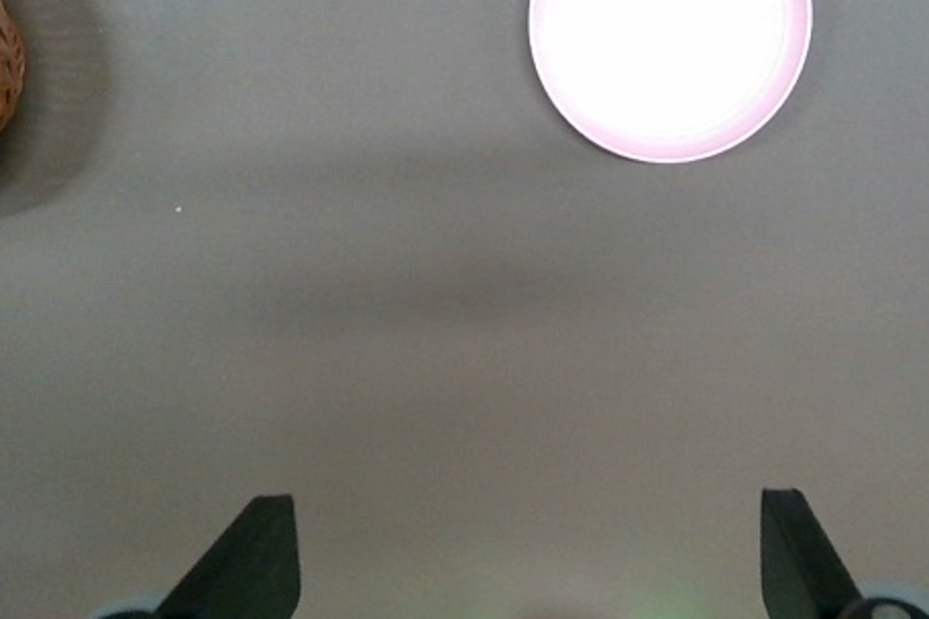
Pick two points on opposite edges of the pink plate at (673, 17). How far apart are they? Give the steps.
Actual size ~ 19.8 cm
Edge pixels: (528, 19), (811, 19)
Size in pixels = 811 - 528 = 283 px
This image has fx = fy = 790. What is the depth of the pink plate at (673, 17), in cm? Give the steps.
Depth = focal length * actual size / size in pixels = 790 * 19.8 / 283 = 55.3 cm
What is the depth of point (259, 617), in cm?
13.1
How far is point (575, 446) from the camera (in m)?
0.655
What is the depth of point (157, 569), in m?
0.701
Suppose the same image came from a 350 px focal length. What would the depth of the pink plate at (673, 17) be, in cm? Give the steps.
Depth = focal length * actual size / size in pixels = 350 * 19.8 / 283 = 24.5 cm
